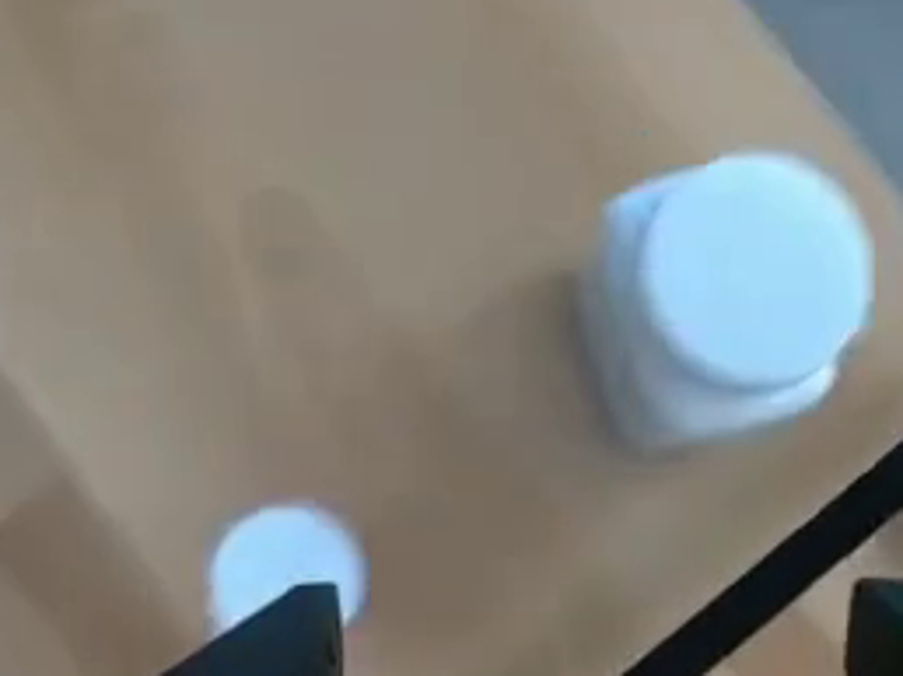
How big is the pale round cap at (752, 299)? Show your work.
Physical size ~ 3.9 cm
Endpoints: (752, 155), (752, 387)
Apparent size = 387 - 155 = 232 px
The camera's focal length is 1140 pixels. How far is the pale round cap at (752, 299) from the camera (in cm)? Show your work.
Depth = focal length * physical size / apparent size = 1140 * 3.9 / 232 = 19.2 cm
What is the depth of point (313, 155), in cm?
26.7
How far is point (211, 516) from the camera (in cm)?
25.9
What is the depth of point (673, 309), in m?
0.19
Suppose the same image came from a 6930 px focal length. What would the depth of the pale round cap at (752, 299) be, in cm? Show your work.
Depth = focal length * physical size / apparent size = 6930 * 3.9 / 232 = 116.5 cm
